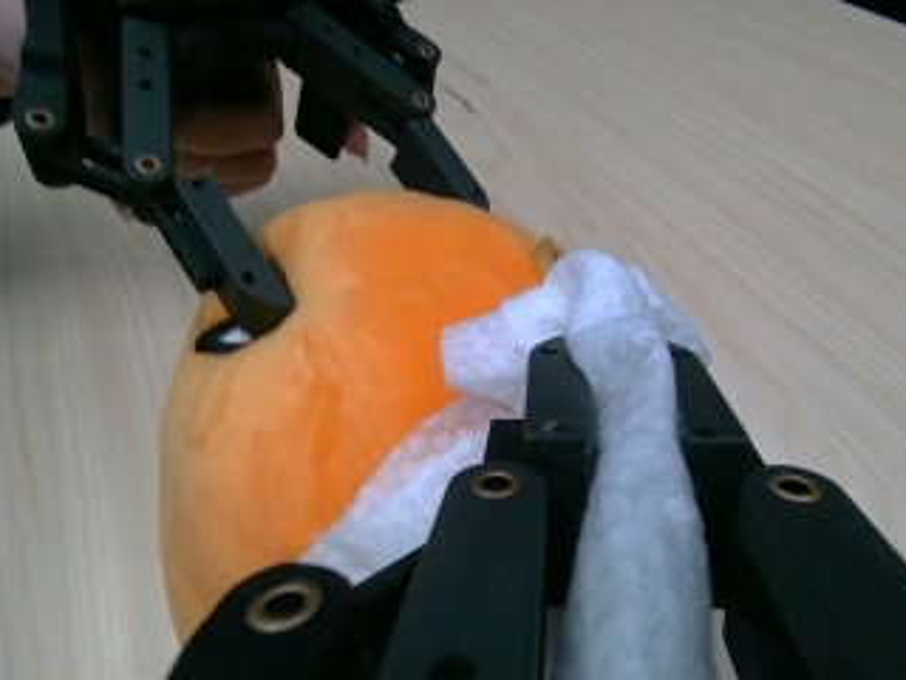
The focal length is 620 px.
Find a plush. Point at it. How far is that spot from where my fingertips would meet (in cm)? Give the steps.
Where the fingertips would meet: pixel (594, 375), depth ≈ 11.2 cm
Plush: pixel (290, 412), depth ≈ 11.1 cm
Forward = object depth - fingertip depth = 11.1 - 11.2 = -0.1 cm
Right of the fingertips ≈ -5.5 cm
Down from the fingertips ≈ 0.7 cm
Straight-line distance = √(forward² + right² + down²) = √((-0.1)² + (-5.5)² + 0.7²) = 5.5 cm
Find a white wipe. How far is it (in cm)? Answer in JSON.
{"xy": [635, 616], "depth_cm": 6.0}
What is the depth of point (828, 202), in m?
0.313
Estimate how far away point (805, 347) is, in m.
0.247
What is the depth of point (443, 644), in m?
0.048
